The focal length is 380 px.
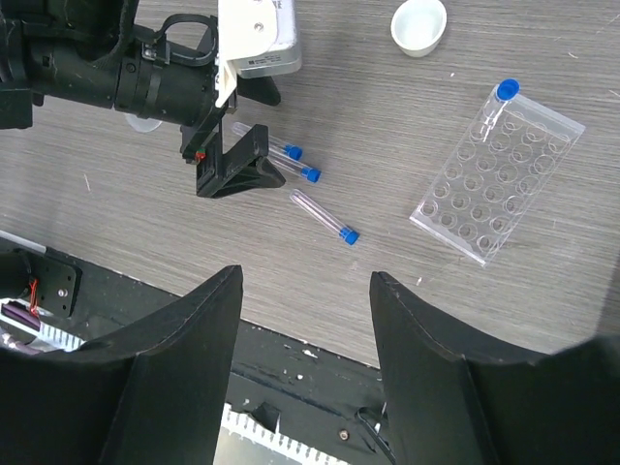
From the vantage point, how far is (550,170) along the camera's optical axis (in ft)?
1.062

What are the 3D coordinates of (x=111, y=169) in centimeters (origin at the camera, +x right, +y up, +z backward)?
(-25.0, 7.9, -47.2)

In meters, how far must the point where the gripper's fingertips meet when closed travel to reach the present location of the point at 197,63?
0.194

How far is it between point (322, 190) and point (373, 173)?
5.4 cm

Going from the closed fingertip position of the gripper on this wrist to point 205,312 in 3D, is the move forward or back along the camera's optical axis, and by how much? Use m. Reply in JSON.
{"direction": "back", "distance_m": 0.051}

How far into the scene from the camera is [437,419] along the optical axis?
7.1 centimetres

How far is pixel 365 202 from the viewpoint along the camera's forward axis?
1.229 feet

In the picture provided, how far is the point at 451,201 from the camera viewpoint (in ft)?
1.142

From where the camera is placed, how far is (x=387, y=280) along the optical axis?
0.417 ft

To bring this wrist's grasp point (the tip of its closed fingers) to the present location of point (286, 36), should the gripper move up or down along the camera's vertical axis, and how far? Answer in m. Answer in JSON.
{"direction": "up", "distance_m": 0.128}

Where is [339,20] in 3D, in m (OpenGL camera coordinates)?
(0.028, 0.212, -0.377)

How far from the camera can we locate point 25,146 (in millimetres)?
518

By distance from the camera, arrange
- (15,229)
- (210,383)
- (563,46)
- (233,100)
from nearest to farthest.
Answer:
(210,383) → (233,100) → (563,46) → (15,229)

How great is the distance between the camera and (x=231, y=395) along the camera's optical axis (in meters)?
0.427

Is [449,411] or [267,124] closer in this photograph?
[449,411]

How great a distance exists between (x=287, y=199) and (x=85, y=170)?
28.3cm

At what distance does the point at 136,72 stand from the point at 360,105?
0.208 meters

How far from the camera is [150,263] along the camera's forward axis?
458 millimetres

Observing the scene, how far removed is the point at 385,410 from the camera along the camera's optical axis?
375 mm

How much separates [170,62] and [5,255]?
1.339 feet

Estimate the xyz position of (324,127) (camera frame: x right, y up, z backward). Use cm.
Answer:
(1.3, 10.6, -38.5)

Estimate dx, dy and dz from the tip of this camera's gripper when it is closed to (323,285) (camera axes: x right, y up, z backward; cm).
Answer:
(1.5, -3.7, -24.2)

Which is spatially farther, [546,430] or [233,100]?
[233,100]

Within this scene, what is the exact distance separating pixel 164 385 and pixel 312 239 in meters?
0.324

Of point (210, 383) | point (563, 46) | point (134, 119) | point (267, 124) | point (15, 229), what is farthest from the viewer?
point (15, 229)

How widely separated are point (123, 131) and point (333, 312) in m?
0.336
